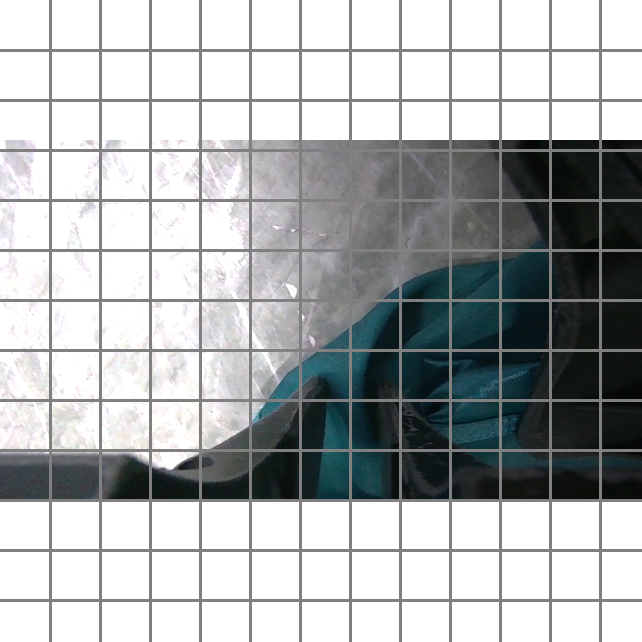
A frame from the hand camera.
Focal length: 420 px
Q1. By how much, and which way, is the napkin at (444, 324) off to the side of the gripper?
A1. right: 3.2cm

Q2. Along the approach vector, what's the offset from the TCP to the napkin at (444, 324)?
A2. about 1.3cm

